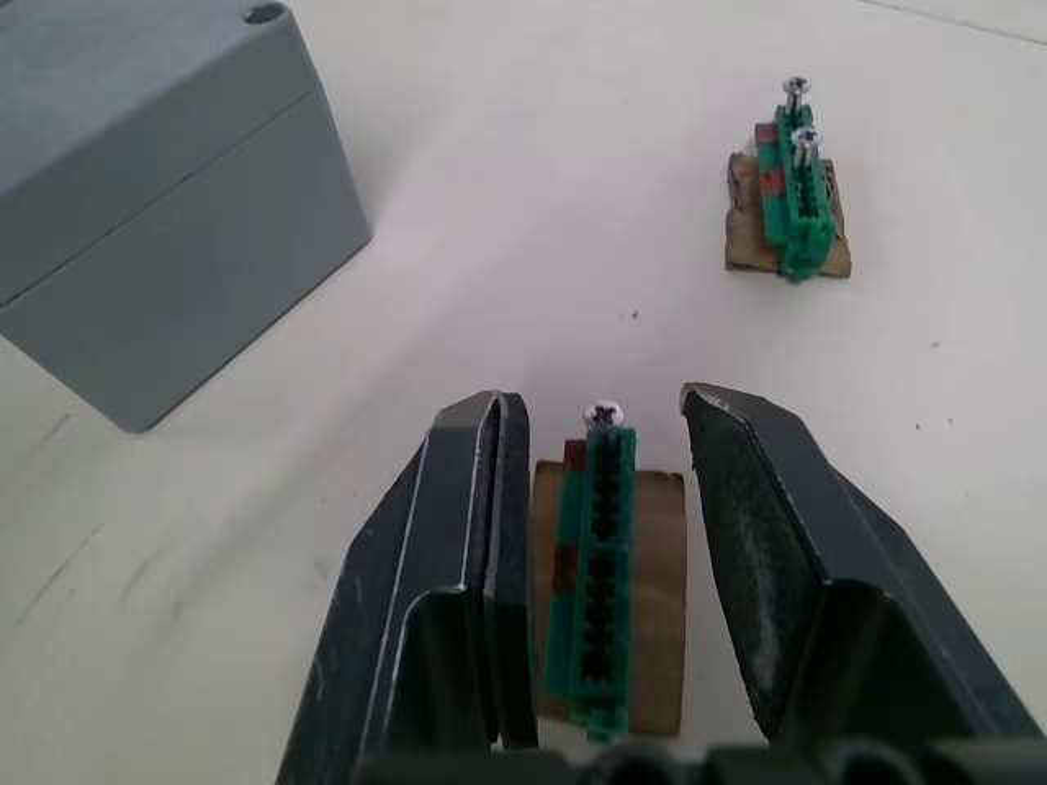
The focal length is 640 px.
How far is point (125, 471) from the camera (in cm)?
12.1
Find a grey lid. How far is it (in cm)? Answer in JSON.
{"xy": [125, 94], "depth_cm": 10.4}
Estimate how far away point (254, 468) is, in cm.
12.0
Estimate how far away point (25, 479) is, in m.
0.121
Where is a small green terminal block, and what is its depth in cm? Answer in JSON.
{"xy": [591, 625], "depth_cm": 8.8}
